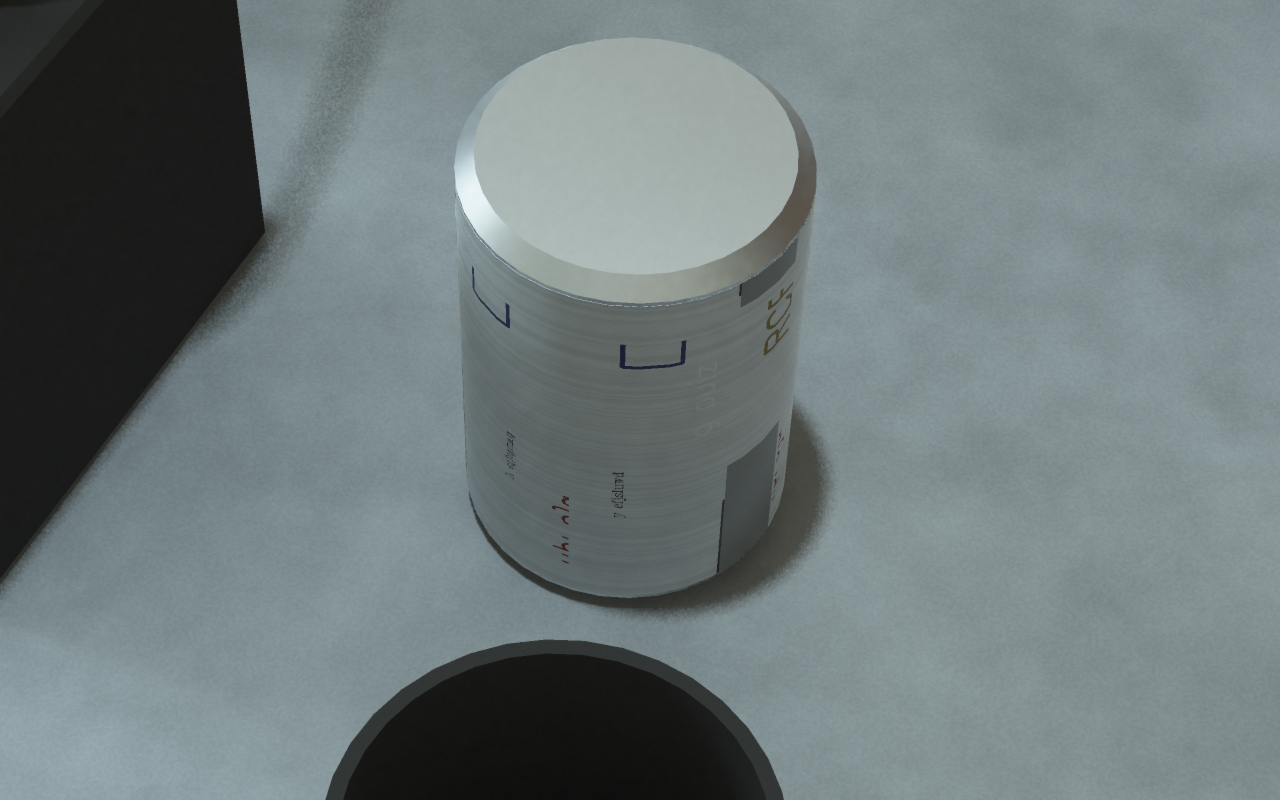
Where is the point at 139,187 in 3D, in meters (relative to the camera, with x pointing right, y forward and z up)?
(-0.112, 0.616, 0.047)

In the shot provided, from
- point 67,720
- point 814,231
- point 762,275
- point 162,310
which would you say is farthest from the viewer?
point 814,231

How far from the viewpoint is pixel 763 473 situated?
0.61 m

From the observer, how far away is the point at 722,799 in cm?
50.2

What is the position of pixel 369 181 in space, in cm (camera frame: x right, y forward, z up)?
(-6.9, 70.3, 5.6)

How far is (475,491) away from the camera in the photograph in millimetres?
627

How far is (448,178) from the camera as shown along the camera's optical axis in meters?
0.70

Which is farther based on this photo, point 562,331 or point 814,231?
point 814,231

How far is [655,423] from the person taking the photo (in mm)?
571

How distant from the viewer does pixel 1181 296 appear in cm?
68.5

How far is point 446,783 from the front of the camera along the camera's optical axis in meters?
0.52

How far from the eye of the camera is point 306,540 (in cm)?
63.3

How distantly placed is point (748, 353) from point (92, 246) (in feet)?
0.49

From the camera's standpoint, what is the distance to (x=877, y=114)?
0.72 m

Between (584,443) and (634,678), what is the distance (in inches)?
3.71

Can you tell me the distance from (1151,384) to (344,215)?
20.4cm

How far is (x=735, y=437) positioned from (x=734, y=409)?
0.034ft

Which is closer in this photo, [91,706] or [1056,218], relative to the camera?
[91,706]

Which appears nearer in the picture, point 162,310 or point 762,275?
point 762,275

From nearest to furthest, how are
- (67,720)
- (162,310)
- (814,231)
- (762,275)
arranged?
(762,275) < (67,720) < (162,310) < (814,231)

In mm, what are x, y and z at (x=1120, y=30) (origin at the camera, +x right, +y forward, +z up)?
(129, 744, 99)

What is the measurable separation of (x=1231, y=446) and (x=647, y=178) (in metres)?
0.18

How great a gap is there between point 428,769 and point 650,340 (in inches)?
3.91
